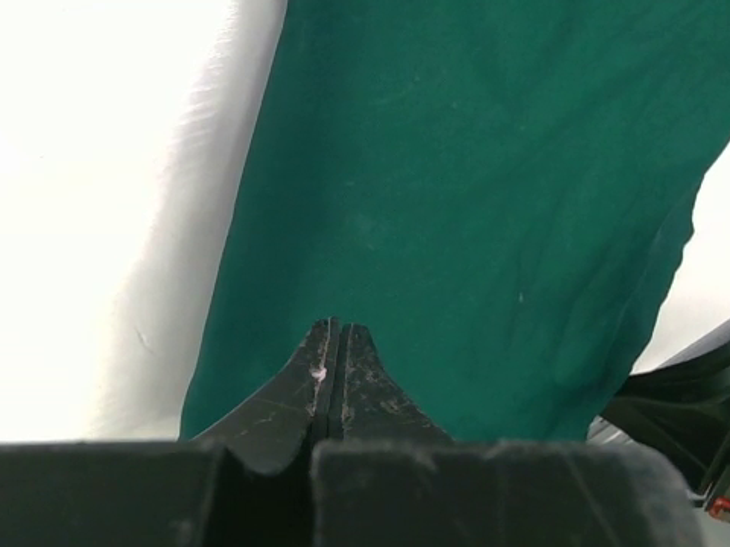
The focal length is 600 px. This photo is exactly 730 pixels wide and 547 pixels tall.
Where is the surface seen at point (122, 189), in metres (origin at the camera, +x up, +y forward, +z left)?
(0.029, 0.206, 0.085)

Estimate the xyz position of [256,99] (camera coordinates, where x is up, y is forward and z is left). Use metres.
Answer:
(0.065, 0.221, 0.041)

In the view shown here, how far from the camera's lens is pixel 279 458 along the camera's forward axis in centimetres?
6.8

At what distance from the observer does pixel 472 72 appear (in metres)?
0.220

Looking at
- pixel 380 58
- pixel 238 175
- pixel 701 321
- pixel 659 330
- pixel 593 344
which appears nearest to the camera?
pixel 380 58

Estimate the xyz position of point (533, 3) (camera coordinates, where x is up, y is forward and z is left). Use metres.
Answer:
(0.102, 0.222, -0.063)

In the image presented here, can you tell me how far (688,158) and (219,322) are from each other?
0.234 meters

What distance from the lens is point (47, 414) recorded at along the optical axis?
217mm

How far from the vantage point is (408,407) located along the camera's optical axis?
0.298ft

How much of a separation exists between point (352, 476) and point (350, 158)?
18.6 cm

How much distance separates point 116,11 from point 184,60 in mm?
25

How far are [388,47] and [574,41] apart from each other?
8.6cm

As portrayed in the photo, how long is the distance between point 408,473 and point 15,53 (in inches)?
7.72

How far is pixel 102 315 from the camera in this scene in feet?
0.712

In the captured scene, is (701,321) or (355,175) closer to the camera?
(355,175)

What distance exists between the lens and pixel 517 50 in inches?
8.90

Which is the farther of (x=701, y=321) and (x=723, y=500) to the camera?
(x=701, y=321)

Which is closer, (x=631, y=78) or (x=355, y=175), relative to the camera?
(x=355, y=175)

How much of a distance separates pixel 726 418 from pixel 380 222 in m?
0.201

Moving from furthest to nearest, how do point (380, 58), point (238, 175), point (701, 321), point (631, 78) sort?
1. point (701, 321)
2. point (631, 78)
3. point (238, 175)
4. point (380, 58)

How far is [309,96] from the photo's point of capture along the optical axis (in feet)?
0.664

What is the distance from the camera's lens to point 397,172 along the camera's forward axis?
21.9cm

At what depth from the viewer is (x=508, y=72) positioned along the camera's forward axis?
227 mm
